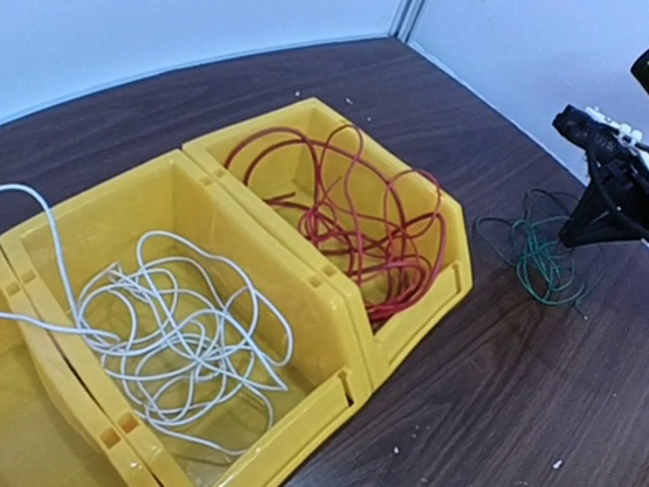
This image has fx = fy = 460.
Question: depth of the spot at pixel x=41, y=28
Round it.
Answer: 14 in

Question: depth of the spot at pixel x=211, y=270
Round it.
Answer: 11 in

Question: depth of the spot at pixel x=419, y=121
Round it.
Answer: 20 in

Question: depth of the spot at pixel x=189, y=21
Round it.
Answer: 19 in

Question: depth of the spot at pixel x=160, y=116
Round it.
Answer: 16 in

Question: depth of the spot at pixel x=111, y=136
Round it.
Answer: 15 in

